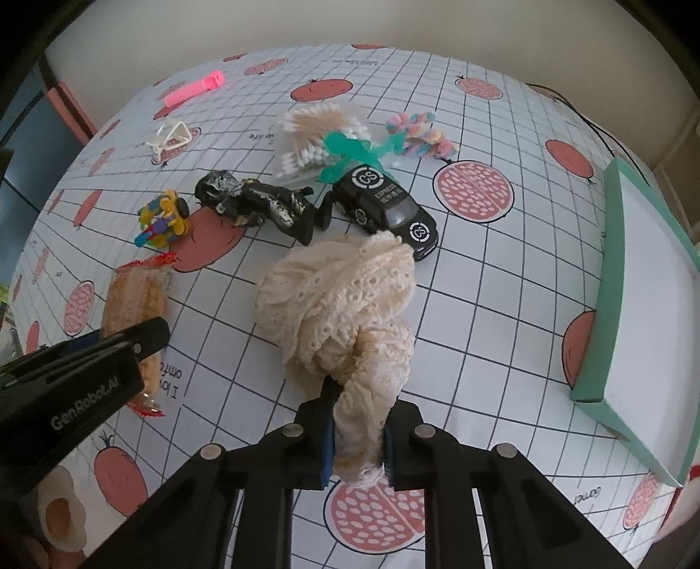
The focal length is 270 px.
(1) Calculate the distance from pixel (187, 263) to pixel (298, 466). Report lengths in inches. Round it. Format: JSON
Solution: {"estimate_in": 7}
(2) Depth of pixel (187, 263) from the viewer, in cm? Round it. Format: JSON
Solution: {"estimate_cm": 18}
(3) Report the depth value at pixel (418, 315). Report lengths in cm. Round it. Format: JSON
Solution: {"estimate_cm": 16}
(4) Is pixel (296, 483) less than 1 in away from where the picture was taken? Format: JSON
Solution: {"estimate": false}
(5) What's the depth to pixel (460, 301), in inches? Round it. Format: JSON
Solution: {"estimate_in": 6}
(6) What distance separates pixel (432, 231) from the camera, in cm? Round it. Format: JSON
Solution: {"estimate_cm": 15}
